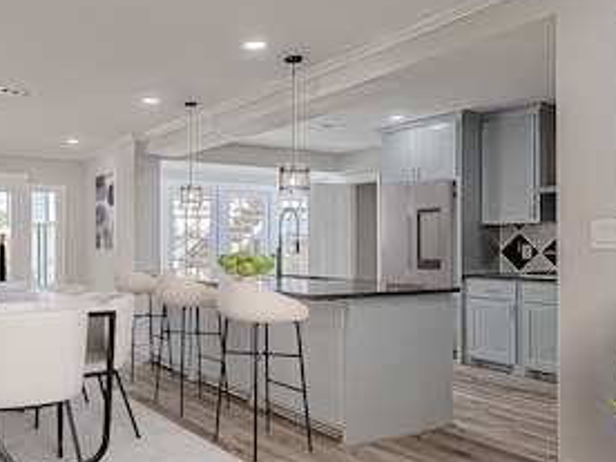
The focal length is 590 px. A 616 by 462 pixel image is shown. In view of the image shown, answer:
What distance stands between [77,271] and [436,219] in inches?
198

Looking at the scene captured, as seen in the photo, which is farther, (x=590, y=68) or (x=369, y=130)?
(x=369, y=130)

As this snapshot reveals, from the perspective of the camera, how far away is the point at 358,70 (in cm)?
417

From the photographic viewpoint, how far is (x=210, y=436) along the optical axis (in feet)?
11.8

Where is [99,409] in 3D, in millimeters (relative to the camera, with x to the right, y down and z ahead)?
(-1497, 1278, 4002)

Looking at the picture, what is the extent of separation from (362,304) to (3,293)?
2.39 m

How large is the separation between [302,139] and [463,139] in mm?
1957

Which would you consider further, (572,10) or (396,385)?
(396,385)

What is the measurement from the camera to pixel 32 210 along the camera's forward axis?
25.9 ft

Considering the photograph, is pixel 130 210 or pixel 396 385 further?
pixel 130 210

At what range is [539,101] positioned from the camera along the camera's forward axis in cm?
597

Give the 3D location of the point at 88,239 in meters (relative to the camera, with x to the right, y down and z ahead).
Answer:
(-3.22, 0.13, 8.14)

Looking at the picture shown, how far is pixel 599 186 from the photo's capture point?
3.01 m

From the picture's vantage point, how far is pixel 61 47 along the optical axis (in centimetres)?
369

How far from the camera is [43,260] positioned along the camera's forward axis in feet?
26.4

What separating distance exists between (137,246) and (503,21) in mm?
4532

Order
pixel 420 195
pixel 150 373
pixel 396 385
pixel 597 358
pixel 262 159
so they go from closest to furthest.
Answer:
pixel 597 358, pixel 396 385, pixel 150 373, pixel 420 195, pixel 262 159

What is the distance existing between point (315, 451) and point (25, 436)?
1731mm

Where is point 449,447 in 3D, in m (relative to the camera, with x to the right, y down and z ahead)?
(0.77, 1.28, 3.79)

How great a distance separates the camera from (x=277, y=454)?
3.38 m

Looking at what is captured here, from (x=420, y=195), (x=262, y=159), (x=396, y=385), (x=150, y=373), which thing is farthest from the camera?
(x=262, y=159)

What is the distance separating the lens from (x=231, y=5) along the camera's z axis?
3272mm

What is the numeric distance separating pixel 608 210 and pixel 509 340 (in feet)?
10.5
